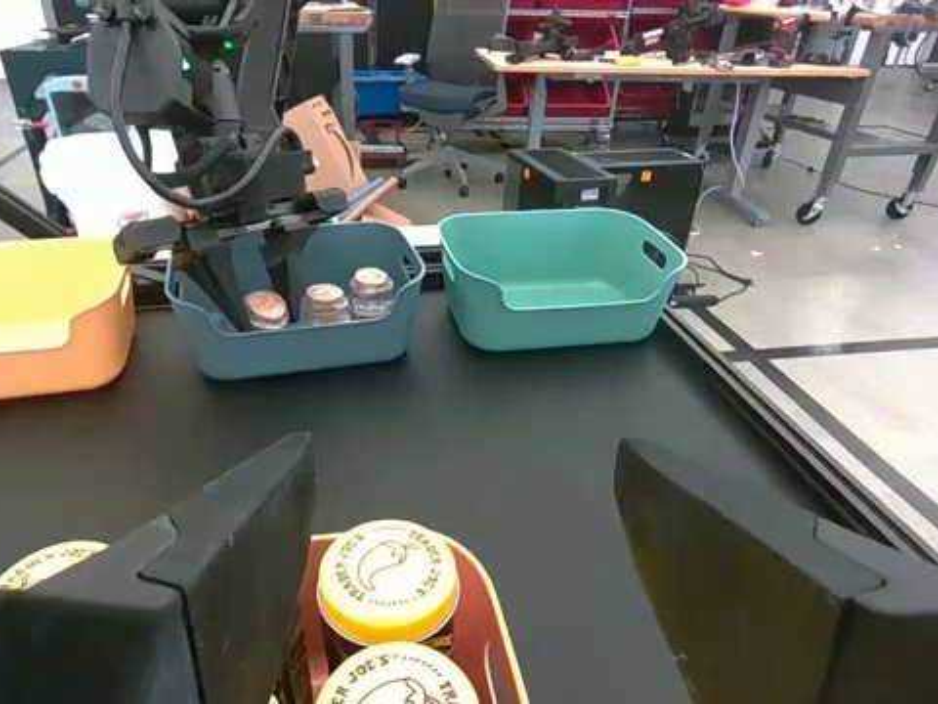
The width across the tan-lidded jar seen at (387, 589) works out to 4.8cm.
